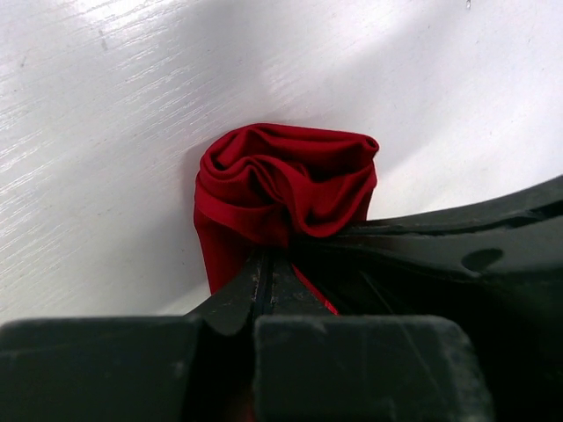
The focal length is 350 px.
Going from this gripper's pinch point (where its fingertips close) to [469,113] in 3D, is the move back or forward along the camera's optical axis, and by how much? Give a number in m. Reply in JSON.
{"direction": "forward", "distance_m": 0.049}

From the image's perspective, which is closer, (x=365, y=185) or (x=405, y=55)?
(x=365, y=185)

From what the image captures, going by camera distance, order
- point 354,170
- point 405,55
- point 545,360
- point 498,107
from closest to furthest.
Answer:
point 545,360
point 354,170
point 405,55
point 498,107

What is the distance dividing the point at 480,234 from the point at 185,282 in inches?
4.24

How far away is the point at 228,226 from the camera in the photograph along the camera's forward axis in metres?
0.122

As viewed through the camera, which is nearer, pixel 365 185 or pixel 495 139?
pixel 365 185

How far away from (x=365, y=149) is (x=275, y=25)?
0.176 ft

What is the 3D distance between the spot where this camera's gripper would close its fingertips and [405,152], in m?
0.091

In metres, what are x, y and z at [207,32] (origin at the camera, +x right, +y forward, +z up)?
(-0.024, 0.108, 0.058)

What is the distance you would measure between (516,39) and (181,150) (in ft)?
0.665

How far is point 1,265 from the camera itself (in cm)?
10.2

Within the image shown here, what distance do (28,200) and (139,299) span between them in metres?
0.052

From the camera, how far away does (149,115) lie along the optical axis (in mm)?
109

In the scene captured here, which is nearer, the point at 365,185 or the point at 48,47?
the point at 48,47

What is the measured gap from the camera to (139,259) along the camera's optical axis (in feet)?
0.410

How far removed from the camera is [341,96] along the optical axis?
0.145m

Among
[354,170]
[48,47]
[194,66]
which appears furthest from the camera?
[354,170]

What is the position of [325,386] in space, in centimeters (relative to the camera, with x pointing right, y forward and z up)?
(0.4, 3.0, -1.5)

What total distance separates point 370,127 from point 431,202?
79mm

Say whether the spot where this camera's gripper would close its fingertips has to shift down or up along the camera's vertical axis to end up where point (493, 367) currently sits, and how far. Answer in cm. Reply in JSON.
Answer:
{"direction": "down", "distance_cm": 1.8}

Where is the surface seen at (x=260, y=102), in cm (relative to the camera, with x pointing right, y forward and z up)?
(-0.9, 12.7, 4.2)

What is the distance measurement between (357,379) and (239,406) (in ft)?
0.146

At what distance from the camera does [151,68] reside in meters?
0.104

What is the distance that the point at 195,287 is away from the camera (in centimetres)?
14.3

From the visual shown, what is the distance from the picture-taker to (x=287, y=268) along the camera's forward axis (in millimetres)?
114

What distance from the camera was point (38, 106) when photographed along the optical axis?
9.3 cm

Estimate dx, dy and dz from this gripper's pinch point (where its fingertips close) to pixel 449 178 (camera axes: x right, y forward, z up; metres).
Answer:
(0.109, 0.063, 0.039)
